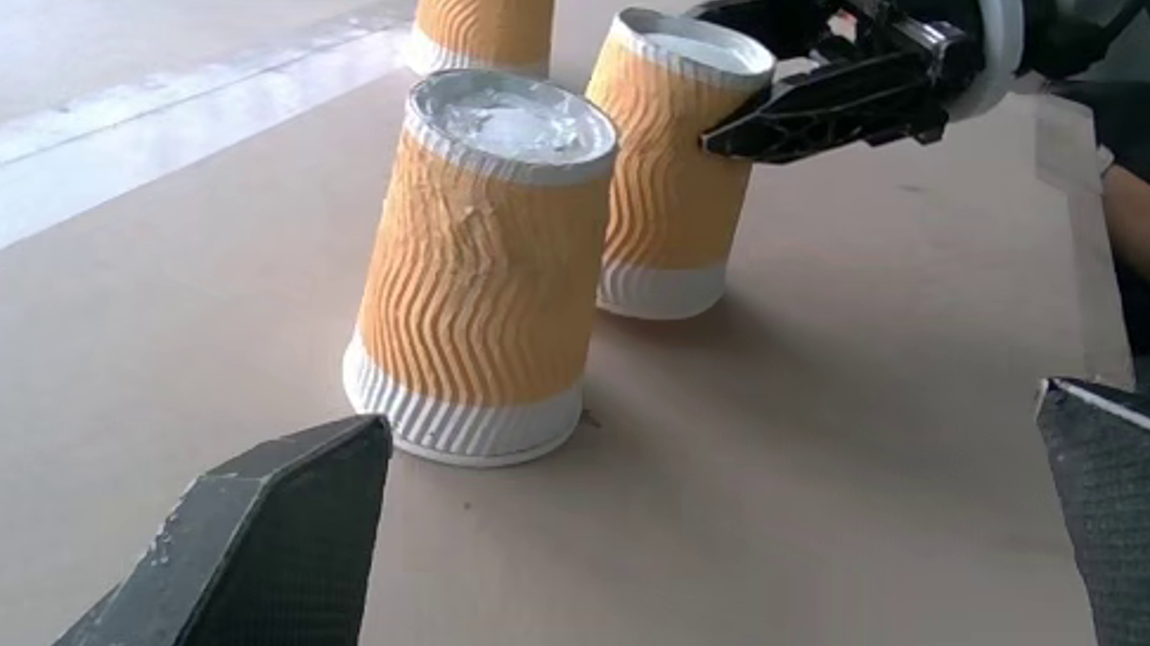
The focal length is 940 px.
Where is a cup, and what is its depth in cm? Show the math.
Position in the image: (474, 325)
Edge pixels: (445, 460), (530, 81)
Apparent size = √((530 − 445)² + (460 − 81)²) = 388 px
Physical size ≈ 10.1 cm
Distance = focal length × physical size / apparent size = 940 × 10.1 / 388 = 24.5 cm
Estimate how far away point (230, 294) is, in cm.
27.1
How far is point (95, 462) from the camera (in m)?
0.208
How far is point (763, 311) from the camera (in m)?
0.345
